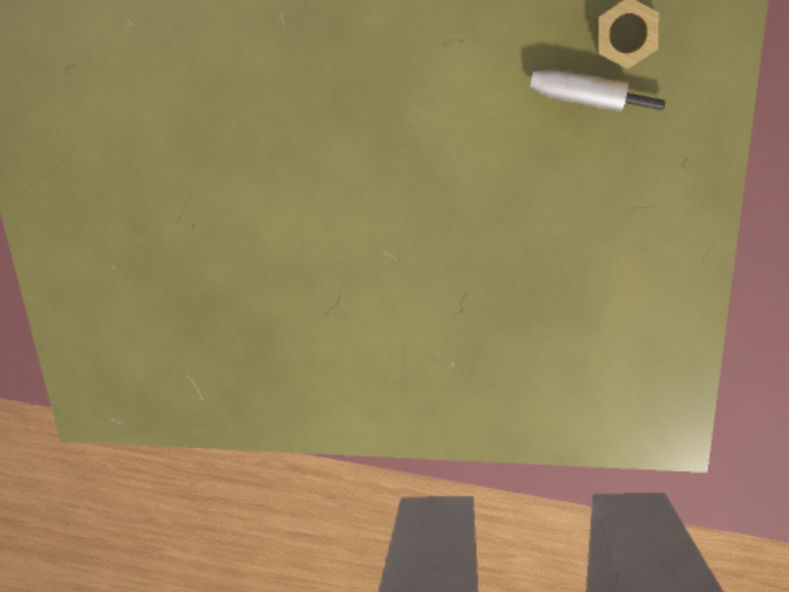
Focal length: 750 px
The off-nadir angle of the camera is 24°.
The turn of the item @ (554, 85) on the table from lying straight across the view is 9°.
